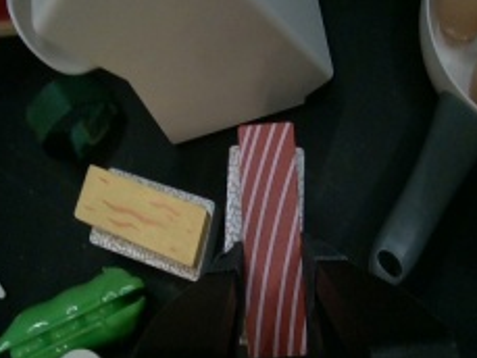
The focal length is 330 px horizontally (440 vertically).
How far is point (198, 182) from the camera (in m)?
0.211
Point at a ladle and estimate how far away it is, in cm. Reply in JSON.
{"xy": [434, 171], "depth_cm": 17.0}
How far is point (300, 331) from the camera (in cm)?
12.8
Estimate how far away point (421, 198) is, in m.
0.169
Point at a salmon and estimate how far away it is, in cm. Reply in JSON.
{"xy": [267, 238], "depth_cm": 13.1}
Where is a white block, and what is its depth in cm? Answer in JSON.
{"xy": [178, 34], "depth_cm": 13.7}
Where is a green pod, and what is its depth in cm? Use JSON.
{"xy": [63, 321], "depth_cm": 18.4}
